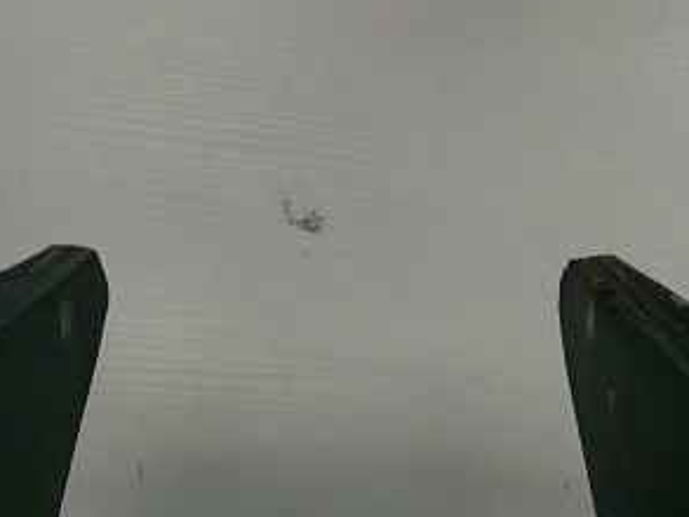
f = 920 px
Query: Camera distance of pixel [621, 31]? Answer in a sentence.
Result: I'd estimate 329 mm.
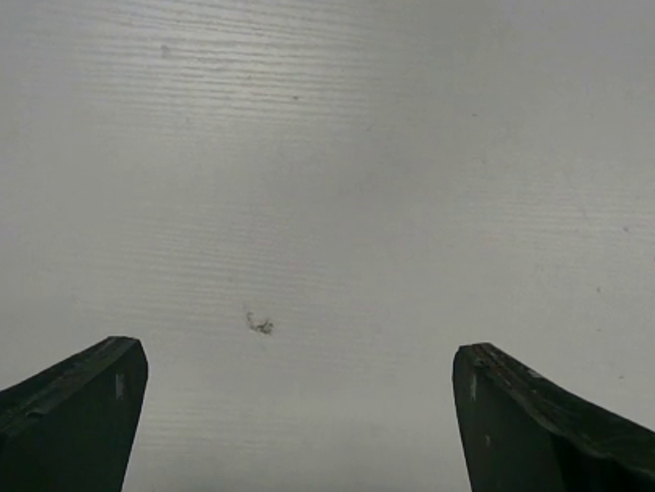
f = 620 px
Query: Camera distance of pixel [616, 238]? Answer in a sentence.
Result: I'd estimate 363 mm.
